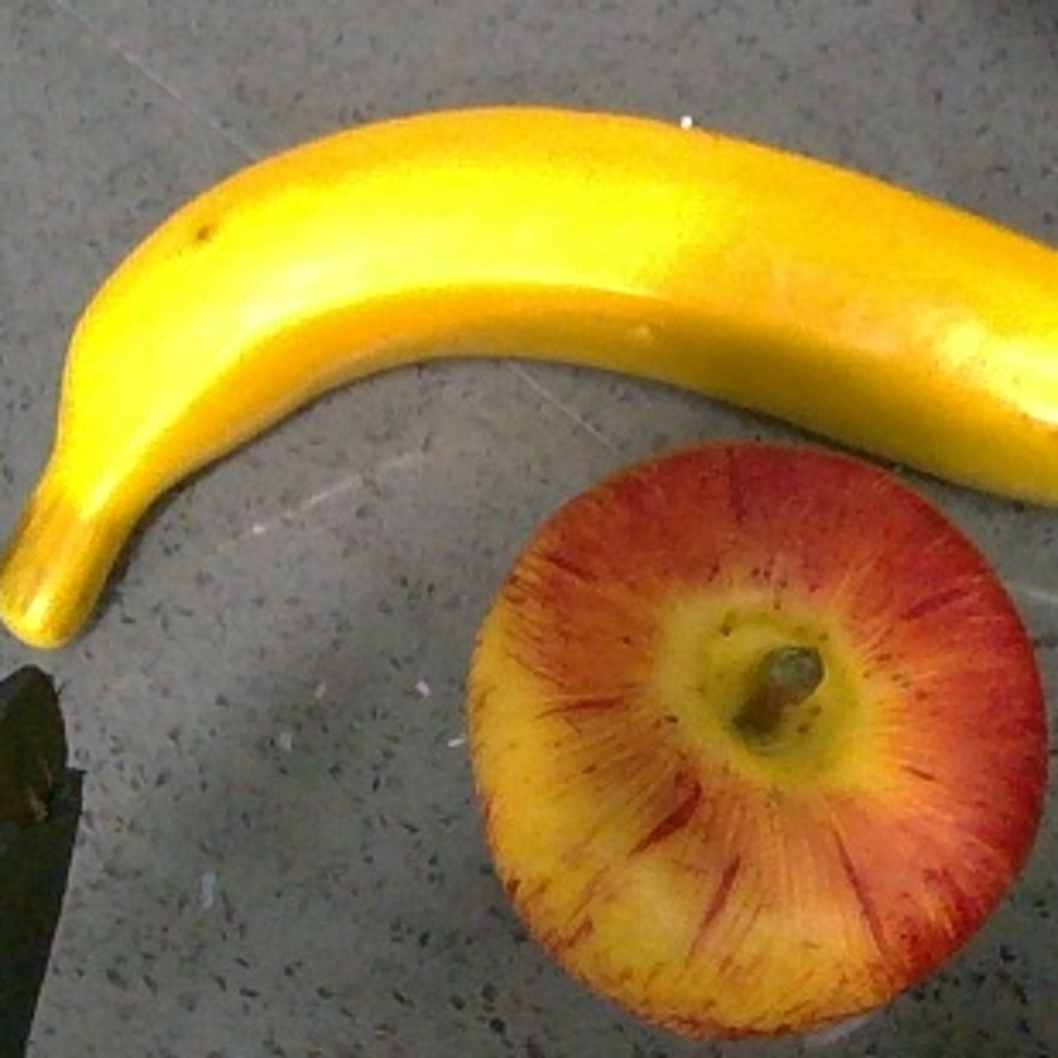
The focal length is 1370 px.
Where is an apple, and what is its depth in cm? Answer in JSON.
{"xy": [765, 720], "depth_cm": 15.0}
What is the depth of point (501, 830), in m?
0.147
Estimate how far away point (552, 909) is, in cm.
14.5
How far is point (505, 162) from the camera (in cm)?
21.6
